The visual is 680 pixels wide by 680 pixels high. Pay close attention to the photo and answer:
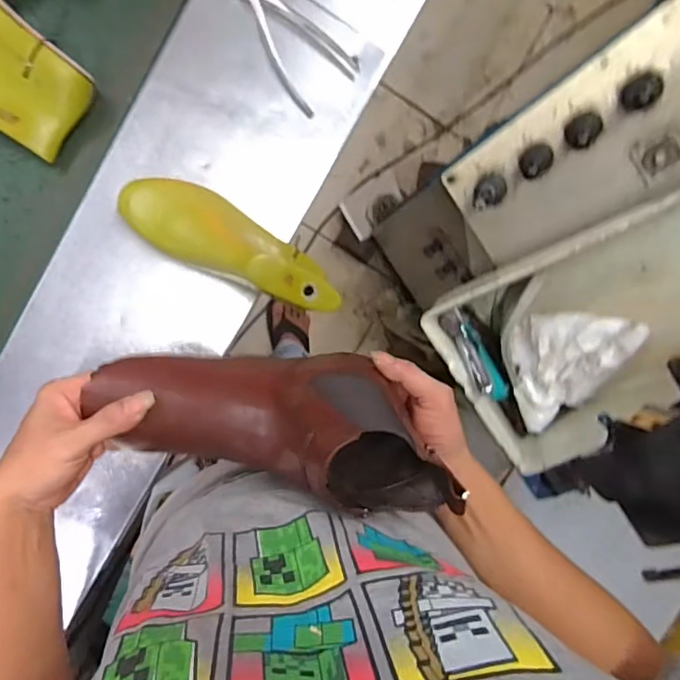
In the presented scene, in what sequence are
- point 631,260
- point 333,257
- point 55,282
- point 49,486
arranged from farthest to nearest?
1. point 333,257
2. point 631,260
3. point 55,282
4. point 49,486

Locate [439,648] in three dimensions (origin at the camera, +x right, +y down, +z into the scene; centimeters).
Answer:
(4.9, 15.4, 25.7)

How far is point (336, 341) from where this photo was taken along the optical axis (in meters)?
1.55

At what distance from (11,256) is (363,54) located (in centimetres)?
50.2

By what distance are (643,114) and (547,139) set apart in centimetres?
10.9

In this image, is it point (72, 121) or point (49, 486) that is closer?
point (49, 486)

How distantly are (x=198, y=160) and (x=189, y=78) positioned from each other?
0.320 feet

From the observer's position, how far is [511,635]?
0.26m

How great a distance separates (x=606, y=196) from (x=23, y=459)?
81.4 centimetres

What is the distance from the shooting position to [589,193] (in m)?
0.84

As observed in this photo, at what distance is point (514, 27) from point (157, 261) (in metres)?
1.61

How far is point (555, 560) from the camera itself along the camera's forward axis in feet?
1.46

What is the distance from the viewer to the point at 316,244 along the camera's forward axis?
4.955ft

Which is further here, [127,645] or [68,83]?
[68,83]

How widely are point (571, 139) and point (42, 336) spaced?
74.3 cm

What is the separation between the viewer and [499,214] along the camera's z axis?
88.2 cm

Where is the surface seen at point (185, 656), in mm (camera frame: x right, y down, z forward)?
(-82, 168, 255)

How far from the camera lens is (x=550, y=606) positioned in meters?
0.43

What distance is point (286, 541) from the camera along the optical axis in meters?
0.36

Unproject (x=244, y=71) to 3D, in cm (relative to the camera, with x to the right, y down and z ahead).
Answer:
(-12.2, -31.9, 68.2)

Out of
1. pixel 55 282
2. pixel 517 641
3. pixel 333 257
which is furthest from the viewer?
pixel 333 257

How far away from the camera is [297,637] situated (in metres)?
0.28

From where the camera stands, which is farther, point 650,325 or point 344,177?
point 344,177
